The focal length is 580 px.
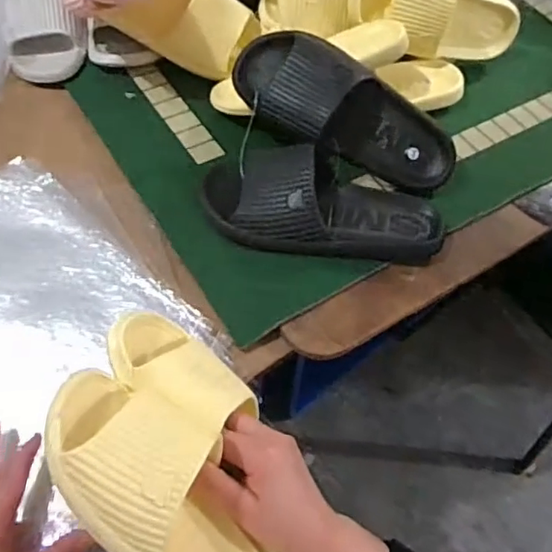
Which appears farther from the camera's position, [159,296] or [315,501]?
[159,296]

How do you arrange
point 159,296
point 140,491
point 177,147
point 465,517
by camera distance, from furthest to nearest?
point 465,517
point 177,147
point 159,296
point 140,491

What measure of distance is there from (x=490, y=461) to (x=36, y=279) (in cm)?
108.5

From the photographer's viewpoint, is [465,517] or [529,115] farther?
[465,517]

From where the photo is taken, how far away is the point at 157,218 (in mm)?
681

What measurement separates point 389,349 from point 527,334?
316 millimetres

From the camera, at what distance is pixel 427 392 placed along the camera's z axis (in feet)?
4.253

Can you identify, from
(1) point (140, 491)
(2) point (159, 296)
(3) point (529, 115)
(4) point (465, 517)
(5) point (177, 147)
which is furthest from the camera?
(4) point (465, 517)

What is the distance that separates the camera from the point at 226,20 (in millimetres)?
770

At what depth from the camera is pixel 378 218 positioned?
664 millimetres

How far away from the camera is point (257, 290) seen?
63.0 centimetres

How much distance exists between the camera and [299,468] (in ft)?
1.518

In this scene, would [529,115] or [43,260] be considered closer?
[43,260]

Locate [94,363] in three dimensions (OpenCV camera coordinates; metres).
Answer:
(-0.176, 0.084, 0.562)

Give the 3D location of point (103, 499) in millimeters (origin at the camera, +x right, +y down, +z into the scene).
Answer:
(-115, 149, 388)

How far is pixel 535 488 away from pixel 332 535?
1.021 meters

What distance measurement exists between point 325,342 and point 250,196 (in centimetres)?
17.7

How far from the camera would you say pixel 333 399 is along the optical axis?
1250mm

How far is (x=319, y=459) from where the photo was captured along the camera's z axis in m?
1.243

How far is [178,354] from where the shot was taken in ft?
1.647

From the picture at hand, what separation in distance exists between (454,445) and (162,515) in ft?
3.452

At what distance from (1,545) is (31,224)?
337mm

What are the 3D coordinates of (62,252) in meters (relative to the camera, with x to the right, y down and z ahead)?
(-0.234, -0.025, 0.637)
